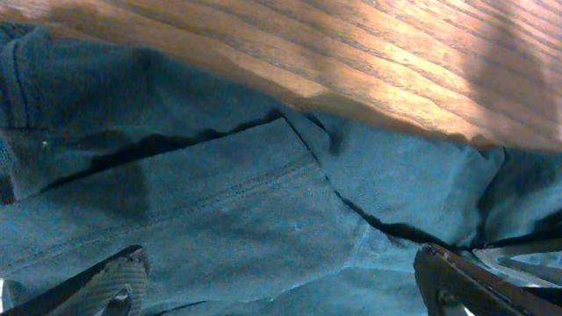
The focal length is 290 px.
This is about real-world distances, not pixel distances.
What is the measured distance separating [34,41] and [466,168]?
0.776 feet

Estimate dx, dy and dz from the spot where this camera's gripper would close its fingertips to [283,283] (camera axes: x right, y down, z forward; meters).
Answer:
(0.001, 0.032, 0.054)

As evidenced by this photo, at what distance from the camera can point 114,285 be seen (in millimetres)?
76

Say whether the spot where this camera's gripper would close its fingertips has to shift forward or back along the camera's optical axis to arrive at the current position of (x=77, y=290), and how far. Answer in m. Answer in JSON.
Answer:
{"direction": "back", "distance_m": 0.031}

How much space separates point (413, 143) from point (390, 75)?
1.73 inches

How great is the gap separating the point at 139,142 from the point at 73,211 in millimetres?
35

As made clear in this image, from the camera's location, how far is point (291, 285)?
0.15 m

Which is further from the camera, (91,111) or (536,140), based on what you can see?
(536,140)

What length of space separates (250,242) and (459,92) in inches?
6.42

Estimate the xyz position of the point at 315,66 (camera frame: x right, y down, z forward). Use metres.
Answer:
(0.017, -0.048, 0.147)

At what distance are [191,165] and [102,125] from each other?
37mm

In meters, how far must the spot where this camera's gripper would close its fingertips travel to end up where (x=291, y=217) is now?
0.05

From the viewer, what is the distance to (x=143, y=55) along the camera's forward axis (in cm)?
11.0

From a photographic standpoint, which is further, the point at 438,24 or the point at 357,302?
the point at 357,302

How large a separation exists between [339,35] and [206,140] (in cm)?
8.6

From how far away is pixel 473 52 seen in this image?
181mm

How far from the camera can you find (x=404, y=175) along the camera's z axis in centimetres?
17.5

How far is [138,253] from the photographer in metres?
0.09

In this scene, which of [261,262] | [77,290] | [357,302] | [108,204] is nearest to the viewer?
[77,290]

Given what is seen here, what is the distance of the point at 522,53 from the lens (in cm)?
19.7

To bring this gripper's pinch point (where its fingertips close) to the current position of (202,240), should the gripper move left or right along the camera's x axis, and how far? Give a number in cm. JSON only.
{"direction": "left", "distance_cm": 3.6}

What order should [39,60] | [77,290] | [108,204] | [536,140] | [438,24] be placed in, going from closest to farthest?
[77,290] < [39,60] < [108,204] < [438,24] < [536,140]

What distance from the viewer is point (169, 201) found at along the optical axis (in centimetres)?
12.2

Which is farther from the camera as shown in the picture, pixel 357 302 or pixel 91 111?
pixel 357 302

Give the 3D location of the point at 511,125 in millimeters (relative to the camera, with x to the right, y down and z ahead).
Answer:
(171, -25, 211)

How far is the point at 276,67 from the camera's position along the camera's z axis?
0.460 ft

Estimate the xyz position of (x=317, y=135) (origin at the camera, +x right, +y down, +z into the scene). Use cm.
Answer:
(1.7, -1.2, 14.8)
